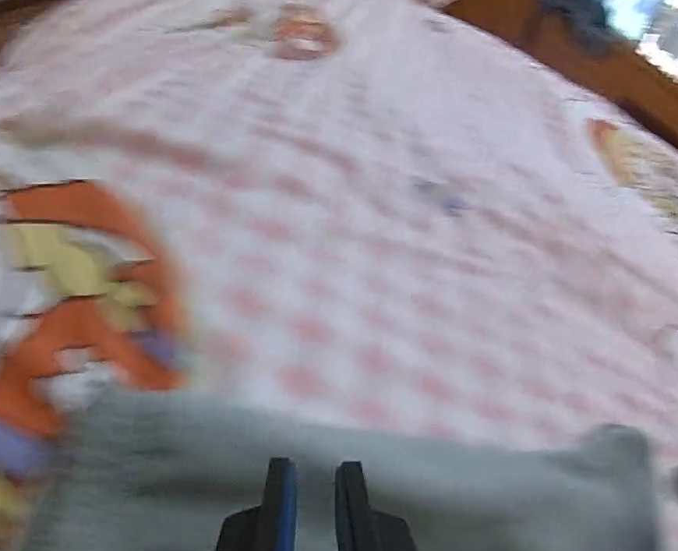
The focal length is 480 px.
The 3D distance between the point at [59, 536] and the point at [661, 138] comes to 269.0cm.
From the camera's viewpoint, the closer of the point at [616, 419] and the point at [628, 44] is the point at [616, 419].
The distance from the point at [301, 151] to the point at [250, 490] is 30.1cm.
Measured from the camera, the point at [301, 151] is 39.1cm away.
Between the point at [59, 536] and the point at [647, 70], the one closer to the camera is the point at [59, 536].
